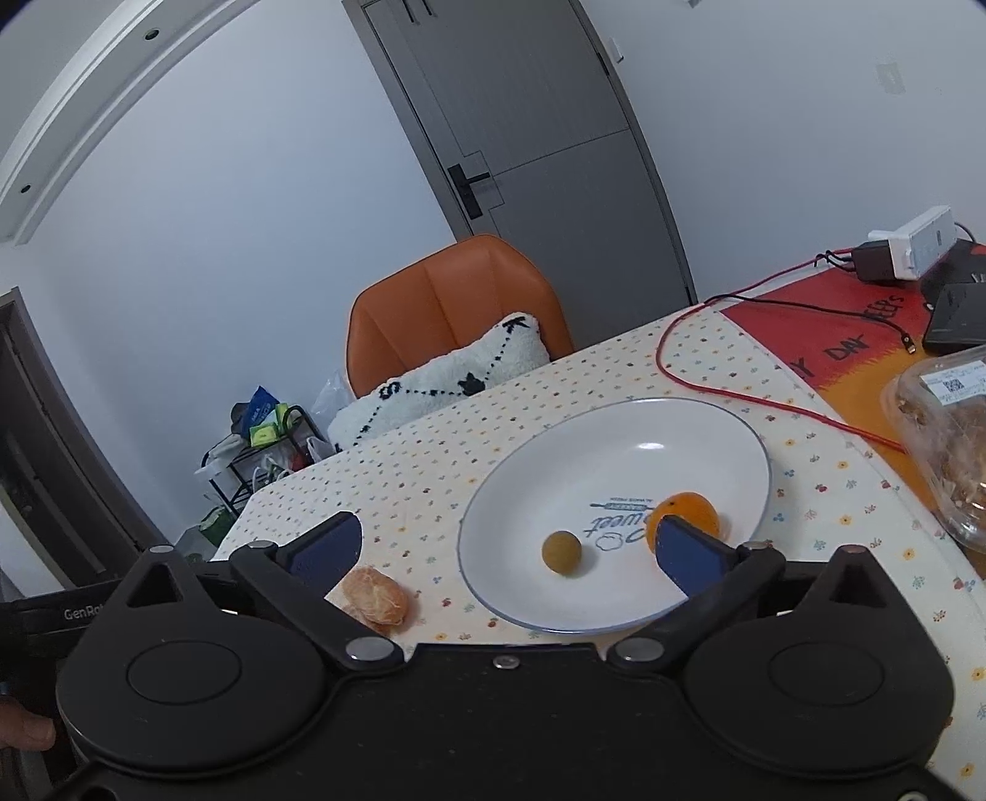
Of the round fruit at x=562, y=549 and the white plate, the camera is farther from the white plate.
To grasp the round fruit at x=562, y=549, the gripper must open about 2.6 cm.
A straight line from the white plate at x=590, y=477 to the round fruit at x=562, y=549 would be 8.9 cm long.
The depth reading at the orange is 23.7 cm.
